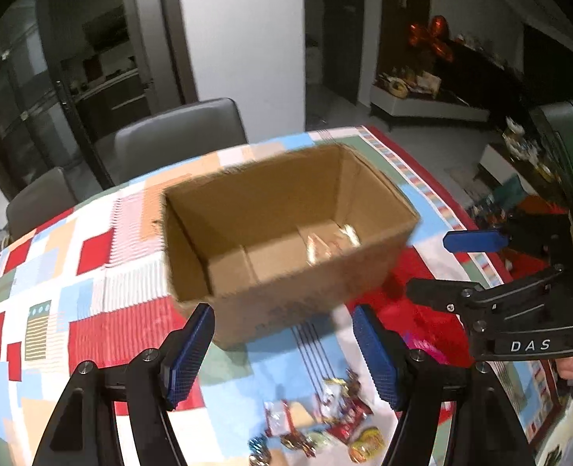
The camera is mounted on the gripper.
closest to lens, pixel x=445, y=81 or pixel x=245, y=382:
Pixel x=245, y=382.
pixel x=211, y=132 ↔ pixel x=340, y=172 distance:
417 mm.
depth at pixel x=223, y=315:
186 mm.
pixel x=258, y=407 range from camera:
230 mm.
